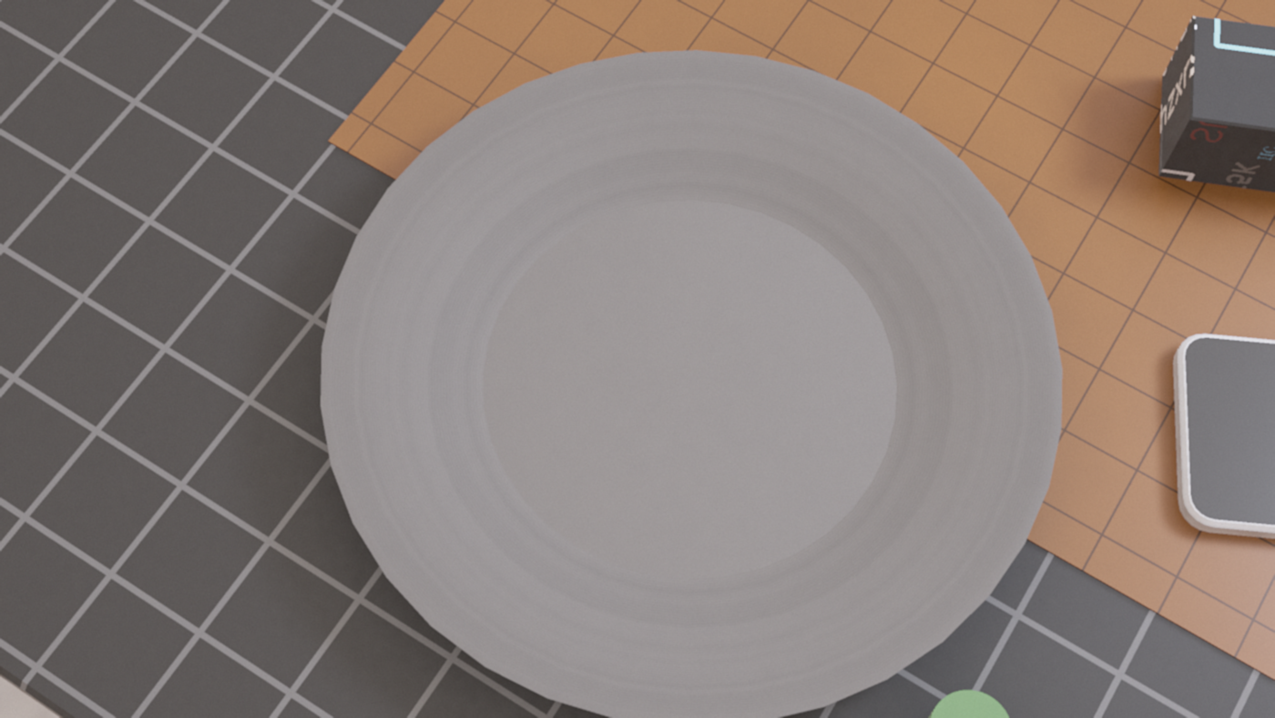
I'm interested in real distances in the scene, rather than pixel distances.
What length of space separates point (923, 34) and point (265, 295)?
0.259 m

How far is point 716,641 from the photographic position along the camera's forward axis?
0.526 metres

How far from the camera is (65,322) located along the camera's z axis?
0.585m

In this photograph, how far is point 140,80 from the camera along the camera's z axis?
2.056 ft

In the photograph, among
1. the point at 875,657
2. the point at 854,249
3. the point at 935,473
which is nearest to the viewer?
the point at 875,657

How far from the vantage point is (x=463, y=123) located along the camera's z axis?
59.3cm

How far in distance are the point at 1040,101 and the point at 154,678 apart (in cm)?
36.6

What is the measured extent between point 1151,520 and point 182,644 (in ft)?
1.025

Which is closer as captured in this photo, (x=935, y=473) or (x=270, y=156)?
(x=935, y=473)

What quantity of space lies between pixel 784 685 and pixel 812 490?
71mm

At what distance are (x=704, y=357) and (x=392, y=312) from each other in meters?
0.105

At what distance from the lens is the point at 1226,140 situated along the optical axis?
0.585m

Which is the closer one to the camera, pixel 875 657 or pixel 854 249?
pixel 875 657

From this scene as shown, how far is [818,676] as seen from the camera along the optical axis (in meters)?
0.515

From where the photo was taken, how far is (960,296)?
57.6cm

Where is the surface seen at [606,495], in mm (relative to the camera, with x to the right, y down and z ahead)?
(-10, 44, 555)

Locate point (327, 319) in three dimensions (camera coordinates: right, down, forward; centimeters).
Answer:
(-10.6, -1.4, 58.6)

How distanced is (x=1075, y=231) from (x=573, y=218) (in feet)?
0.577

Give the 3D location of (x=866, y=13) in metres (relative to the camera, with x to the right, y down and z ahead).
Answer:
(0.086, -0.129, 0.641)

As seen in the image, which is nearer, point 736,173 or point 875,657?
point 875,657

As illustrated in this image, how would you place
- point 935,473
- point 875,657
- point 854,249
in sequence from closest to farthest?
point 875,657 < point 935,473 < point 854,249

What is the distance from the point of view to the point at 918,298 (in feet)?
1.905

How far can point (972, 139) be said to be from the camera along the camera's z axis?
2.026 ft
